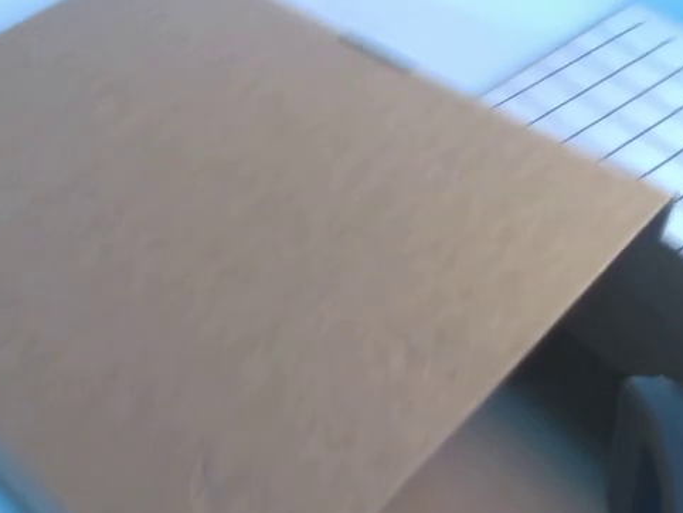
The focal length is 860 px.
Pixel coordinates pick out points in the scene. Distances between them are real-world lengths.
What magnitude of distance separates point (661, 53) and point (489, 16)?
7.86 inches

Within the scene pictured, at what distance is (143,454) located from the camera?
0.327 meters

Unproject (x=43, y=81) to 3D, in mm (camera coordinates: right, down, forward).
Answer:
(-164, -97, 480)

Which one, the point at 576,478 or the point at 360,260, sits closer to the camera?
the point at 360,260

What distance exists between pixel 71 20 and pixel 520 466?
0.407 metres

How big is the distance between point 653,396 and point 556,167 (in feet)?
1.063

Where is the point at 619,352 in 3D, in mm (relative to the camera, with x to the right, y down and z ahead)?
(212, 73, 653)

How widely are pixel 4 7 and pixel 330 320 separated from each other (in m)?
0.309

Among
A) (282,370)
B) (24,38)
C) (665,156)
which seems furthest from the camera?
(665,156)

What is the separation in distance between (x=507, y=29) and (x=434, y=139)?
42.0cm

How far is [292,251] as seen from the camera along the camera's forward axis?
0.387 m

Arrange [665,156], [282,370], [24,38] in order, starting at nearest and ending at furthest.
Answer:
[282,370]
[24,38]
[665,156]

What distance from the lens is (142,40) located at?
0.499 metres

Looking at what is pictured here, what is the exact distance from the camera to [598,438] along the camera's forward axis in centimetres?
60.0

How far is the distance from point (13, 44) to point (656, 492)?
1.606 feet

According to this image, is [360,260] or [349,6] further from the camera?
[349,6]

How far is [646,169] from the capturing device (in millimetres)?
759

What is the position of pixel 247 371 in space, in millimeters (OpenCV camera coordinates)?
(-38, 47, 346)

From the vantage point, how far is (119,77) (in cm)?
47.8

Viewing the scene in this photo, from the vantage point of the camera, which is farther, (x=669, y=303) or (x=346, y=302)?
(x=669, y=303)

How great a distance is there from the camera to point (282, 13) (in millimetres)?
510

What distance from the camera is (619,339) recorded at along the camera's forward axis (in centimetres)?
65.1

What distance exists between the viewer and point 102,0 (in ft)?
1.722
